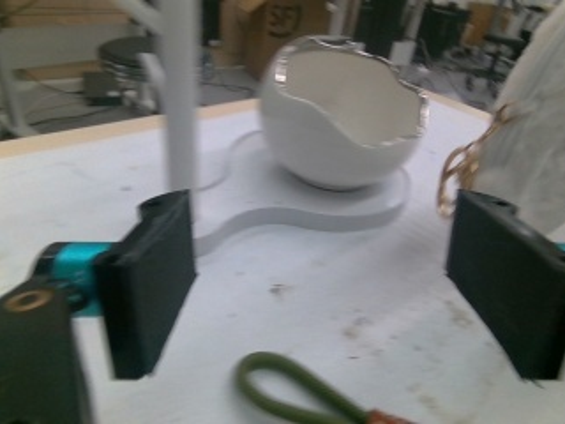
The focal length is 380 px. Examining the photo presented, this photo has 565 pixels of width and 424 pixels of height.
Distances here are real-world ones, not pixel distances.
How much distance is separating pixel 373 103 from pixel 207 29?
2518 mm

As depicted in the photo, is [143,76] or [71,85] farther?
[71,85]

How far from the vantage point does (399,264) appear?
0.276m

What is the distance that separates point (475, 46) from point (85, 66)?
3.647 meters

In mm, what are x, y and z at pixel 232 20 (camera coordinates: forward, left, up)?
(2550, 336, 1284)

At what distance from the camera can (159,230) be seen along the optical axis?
0.085 metres

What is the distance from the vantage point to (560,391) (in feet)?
0.666

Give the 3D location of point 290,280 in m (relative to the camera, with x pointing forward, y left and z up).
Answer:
(0.246, -0.005, -0.044)

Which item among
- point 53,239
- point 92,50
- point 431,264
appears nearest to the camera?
point 53,239

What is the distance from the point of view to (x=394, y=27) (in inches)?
53.76

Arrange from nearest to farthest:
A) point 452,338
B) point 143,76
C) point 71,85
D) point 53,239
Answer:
point 452,338, point 53,239, point 143,76, point 71,85

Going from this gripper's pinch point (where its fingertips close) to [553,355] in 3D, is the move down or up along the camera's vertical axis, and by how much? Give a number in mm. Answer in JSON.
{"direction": "down", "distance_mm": 21}

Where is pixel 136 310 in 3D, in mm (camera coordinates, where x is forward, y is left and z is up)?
(73, 28, -19)

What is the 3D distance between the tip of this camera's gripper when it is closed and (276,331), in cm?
11.7

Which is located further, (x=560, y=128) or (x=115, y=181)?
(x=115, y=181)

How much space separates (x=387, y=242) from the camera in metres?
0.296

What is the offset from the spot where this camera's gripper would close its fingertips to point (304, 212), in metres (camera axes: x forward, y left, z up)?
(0.177, -0.005, 0.006)

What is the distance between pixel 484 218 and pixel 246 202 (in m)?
0.212

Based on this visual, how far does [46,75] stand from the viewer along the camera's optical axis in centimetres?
208.3

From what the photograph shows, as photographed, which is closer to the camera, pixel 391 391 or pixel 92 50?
pixel 391 391

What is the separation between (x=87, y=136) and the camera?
15.12 inches

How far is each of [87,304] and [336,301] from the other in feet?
0.593

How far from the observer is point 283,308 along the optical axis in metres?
0.226

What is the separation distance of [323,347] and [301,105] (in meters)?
0.157

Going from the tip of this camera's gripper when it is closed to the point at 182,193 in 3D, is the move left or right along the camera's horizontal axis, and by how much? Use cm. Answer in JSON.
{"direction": "left", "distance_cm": 3.8}

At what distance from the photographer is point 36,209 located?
270mm

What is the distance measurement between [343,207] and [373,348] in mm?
120
